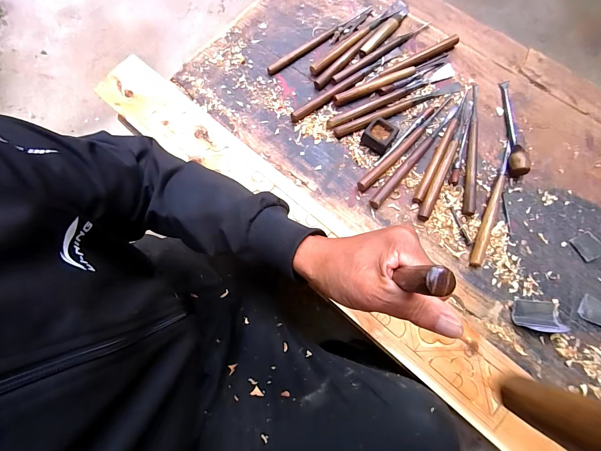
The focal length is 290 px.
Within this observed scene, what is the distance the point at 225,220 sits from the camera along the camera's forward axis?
297 millimetres

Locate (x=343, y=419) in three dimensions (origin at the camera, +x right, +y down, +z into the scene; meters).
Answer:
(0.052, 0.237, 0.359)

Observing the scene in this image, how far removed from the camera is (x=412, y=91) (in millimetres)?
537

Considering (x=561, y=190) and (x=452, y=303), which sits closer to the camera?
(x=452, y=303)

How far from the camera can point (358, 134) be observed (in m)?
0.519

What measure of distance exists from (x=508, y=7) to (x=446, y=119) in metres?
1.203

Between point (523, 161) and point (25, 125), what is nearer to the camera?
point (25, 125)

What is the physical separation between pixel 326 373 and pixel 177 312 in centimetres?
21.9

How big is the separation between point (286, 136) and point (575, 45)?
1420mm

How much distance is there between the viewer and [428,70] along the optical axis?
545 millimetres

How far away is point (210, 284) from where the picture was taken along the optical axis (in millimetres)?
472

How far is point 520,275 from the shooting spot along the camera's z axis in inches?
17.43

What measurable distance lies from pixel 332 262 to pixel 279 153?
31.8 cm

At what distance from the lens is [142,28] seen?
1.210 m

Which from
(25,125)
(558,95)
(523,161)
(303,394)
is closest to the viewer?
(25,125)

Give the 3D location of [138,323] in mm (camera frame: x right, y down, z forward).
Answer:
(-147, 89, 267)

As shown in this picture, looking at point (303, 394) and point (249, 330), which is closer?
point (303, 394)

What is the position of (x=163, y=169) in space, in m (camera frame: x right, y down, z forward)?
(-0.150, -0.061, 0.320)

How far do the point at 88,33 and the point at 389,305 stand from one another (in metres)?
1.607

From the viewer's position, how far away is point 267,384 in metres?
0.420

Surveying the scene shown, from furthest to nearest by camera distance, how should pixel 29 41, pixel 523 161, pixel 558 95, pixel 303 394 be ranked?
1. pixel 29 41
2. pixel 558 95
3. pixel 523 161
4. pixel 303 394

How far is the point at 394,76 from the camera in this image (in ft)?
1.774

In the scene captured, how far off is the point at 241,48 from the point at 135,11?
105.3cm
